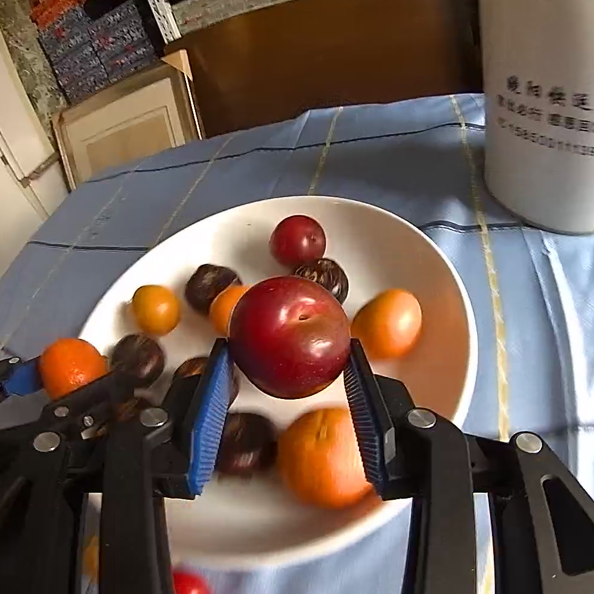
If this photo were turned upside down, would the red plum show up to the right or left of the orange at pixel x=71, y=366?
left
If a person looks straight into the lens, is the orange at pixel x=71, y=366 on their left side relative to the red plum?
no
